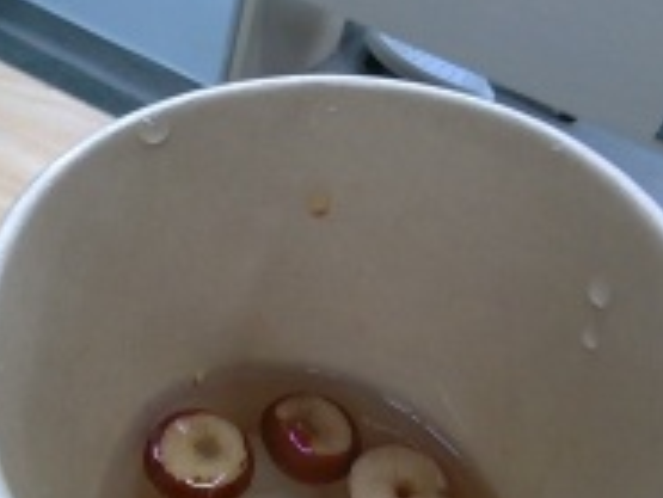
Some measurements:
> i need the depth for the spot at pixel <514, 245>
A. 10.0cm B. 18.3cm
A.
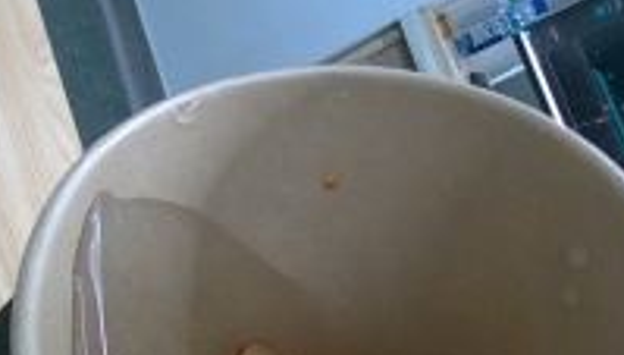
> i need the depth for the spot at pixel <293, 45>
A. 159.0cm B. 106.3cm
A.
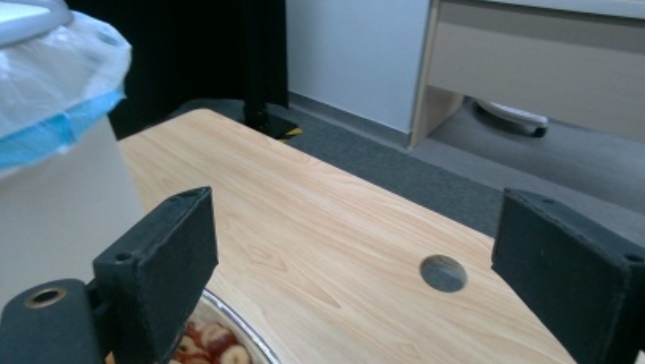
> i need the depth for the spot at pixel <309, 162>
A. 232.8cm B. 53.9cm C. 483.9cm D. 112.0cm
B.
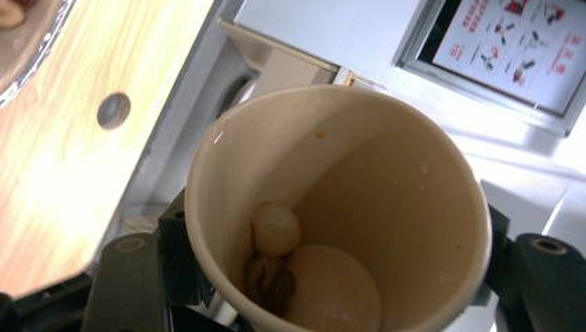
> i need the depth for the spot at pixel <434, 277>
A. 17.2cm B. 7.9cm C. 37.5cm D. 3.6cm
B.
